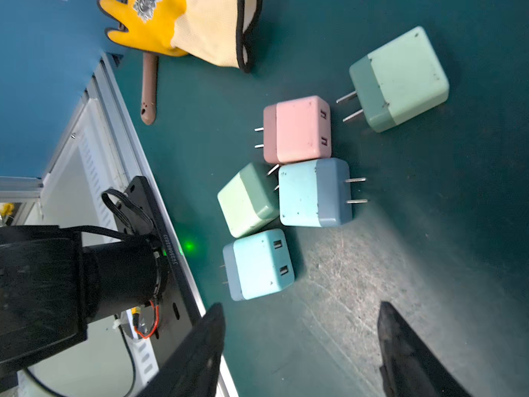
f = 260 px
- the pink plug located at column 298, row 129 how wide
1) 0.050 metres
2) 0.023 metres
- 1) 0.050 metres
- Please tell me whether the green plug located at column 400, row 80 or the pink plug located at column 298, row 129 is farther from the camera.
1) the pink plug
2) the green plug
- 1) the pink plug
